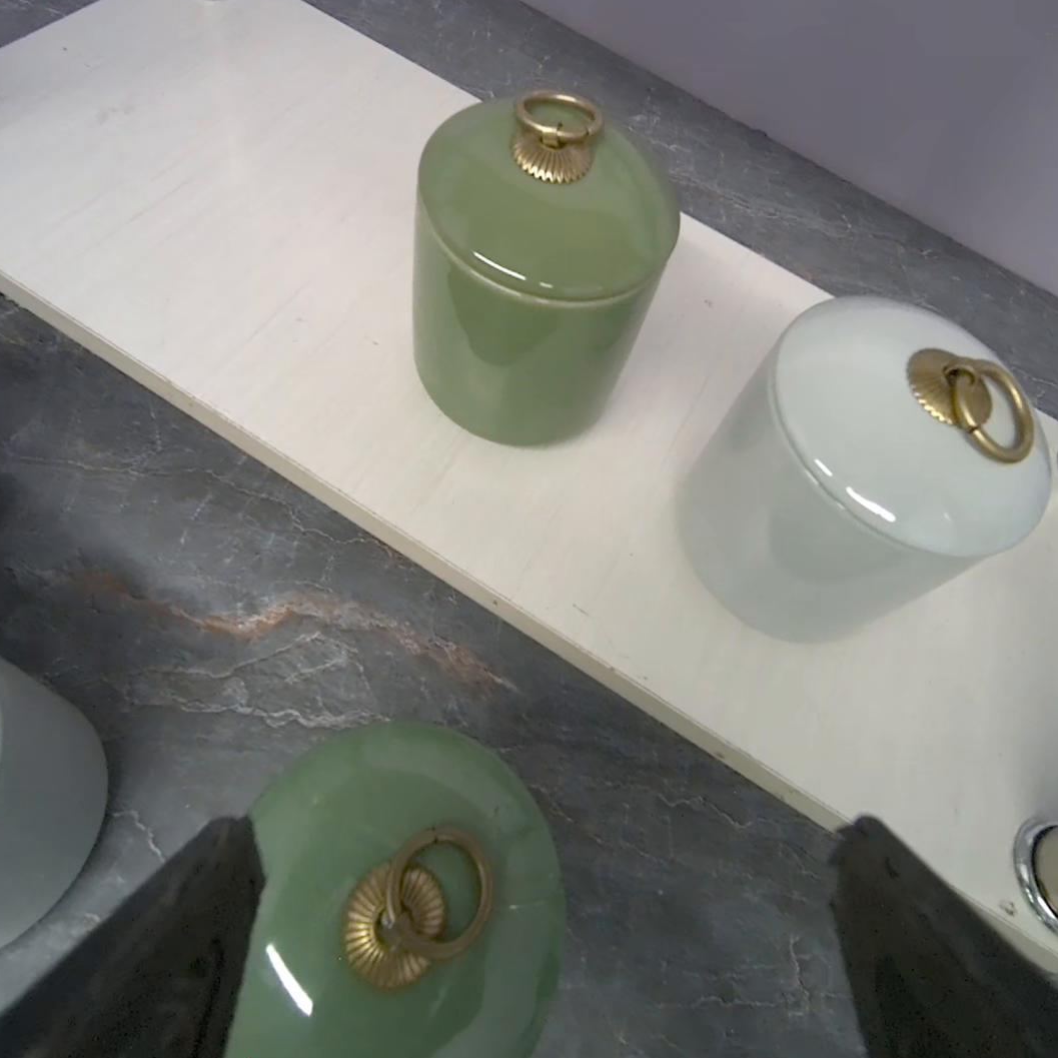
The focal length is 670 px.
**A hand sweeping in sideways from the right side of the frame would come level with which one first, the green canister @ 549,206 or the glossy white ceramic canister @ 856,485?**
the glossy white ceramic canister

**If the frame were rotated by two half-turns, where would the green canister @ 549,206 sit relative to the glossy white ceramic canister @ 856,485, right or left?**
left

